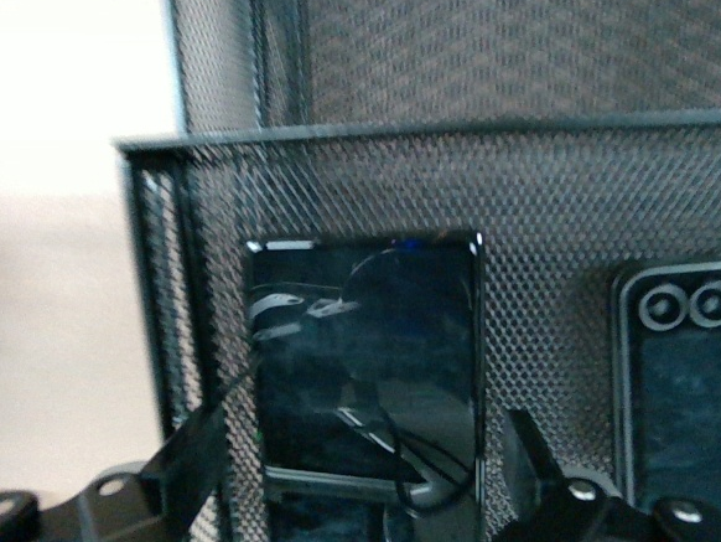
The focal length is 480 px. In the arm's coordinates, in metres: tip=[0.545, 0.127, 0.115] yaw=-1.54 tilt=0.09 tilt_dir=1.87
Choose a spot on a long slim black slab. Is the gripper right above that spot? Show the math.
Long slim black slab: pixel (362, 356)
Going straight down, the gripper lands at: (368, 420)
Error right in the picture ≈ 0.000 m
Error up in the picture ≈ 0.025 m
Picture right, in the arm's axes = (cos(yaw), sin(yaw)) = (cos(-1.54), sin(-1.54)) = (0.031, -1.000)
Picture up, in the arm's axes = (-sin(yaw), cos(yaw)) = (1.000, 0.031)
Move = error right × picture right + error up × picture up = 0.000 × (0.031, -1.000) + 0.025 × (1.000, 0.031) = (0.025, 0.001) m
Target = tip + move = (0.545, 0.127) + (0.025, 0.001) = (0.570, 0.128) m
Length of the move = √(0.025² + 0.001²) = 0.025 m
Lined up (within 0.02 m)? 0.025 ≥ 0.02, so no
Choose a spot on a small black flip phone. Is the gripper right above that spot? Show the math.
Small black flip phone: pixel (709, 381)
Going straight down, the gripper lands at: (368, 420)
Error right in the picture ≈ 0.101 m
Error up in the picture ≈ 0.024 m
Picture right, in the arm's axes = (cos(yaw), sin(yaw)) = (cos(-1.54), sin(-1.54)) = (0.031, -1.000)
Picture up, in the arm's axes = (-sin(yaw), cos(yaw)) = (1.000, 0.031)
Move = error right × picture right + error up × picture up = 0.101 × (0.031, -1.000) + 0.024 × (1.000, 0.031) = (0.027, -0.100) m
Target = tip + move = (0.545, 0.127) + (0.027, -0.100) = (0.572, 0.027) m
Length of the move = √(0.027² + (-0.100)²) = 0.104 m
Lined up (within 0.02 m)? 0.104 ≥ 0.02, so no
